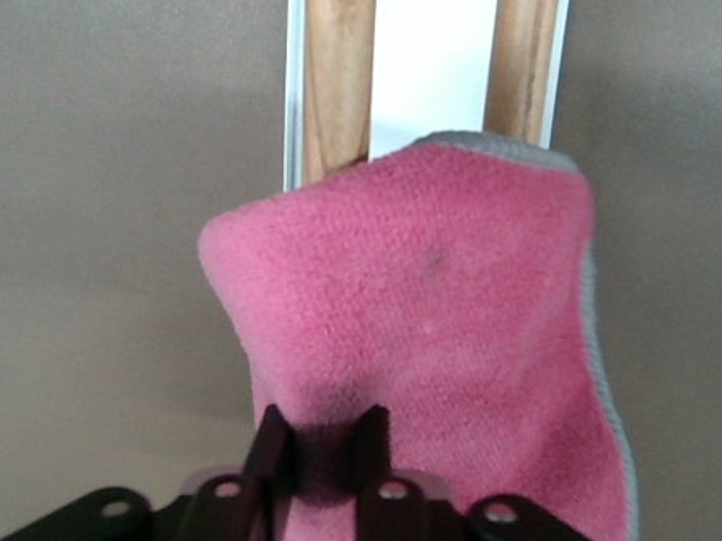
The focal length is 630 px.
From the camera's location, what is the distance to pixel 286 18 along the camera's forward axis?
0.249 meters

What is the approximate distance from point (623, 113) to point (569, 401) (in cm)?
13.6

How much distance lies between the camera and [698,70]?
247 millimetres

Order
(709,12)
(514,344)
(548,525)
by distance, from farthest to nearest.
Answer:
(709,12) > (514,344) > (548,525)

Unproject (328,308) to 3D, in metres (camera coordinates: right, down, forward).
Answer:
(-0.007, 0.008, 0.136)

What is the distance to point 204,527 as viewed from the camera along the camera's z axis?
4.24 inches

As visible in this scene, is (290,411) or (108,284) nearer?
(290,411)

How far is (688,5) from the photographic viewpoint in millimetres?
239

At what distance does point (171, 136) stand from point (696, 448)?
0.283 meters

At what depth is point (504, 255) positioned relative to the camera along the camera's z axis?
150mm

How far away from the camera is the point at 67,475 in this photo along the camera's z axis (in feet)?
1.092

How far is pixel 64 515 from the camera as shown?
112mm

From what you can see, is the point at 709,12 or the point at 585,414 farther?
the point at 709,12

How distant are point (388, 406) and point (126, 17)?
0.655 feet

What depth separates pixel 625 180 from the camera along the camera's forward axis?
0.864 feet

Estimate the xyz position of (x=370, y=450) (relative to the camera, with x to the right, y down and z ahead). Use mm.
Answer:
(2, 39, 140)

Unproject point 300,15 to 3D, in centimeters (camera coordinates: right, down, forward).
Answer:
(-2.4, -10.3, 24.8)

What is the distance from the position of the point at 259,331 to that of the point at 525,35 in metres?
0.094

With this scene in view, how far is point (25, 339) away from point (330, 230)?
0.239 metres

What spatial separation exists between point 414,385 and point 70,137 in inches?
8.01

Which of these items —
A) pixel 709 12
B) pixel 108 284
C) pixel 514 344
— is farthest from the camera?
pixel 108 284

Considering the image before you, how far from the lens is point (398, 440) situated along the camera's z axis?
157mm

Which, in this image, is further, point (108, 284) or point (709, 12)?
point (108, 284)
